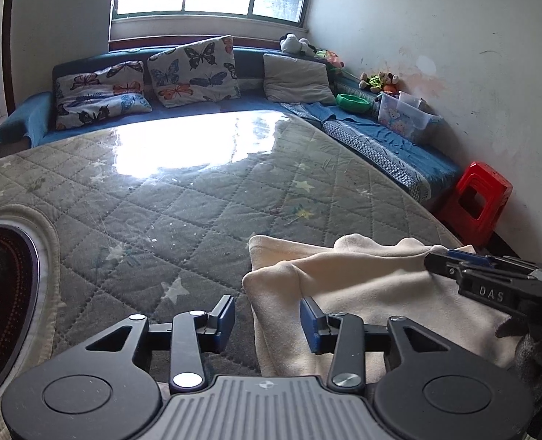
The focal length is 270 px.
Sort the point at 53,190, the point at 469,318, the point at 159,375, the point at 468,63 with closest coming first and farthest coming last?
the point at 159,375, the point at 469,318, the point at 53,190, the point at 468,63

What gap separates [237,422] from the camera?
0.155 feet

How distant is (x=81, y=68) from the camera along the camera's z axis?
1226 mm

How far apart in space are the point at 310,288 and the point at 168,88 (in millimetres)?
1752

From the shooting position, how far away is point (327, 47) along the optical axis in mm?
2333

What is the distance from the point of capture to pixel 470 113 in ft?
4.56

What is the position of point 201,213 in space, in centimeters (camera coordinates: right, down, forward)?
(-7.1, -0.7, 27.4)

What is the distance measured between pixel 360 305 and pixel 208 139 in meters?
0.34

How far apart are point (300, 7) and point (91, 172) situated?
313.4 cm

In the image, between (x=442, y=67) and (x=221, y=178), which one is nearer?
(x=221, y=178)

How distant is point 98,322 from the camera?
16.0 cm

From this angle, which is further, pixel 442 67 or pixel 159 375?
pixel 442 67

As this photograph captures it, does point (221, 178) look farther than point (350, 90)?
No

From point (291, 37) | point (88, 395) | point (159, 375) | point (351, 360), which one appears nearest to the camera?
point (88, 395)

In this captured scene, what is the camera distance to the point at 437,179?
4.286 feet

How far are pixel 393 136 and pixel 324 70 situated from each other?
2.841ft

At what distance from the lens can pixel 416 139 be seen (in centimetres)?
163.0

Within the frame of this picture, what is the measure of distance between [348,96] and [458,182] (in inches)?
42.38

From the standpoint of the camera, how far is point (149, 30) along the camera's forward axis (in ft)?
5.87

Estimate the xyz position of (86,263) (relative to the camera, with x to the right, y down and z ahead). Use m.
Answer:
(-0.162, 0.036, 0.197)

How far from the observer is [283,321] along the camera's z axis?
0.17 m

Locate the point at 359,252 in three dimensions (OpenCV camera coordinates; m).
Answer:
(0.072, 0.026, 0.216)

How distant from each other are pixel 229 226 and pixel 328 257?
4.15 inches
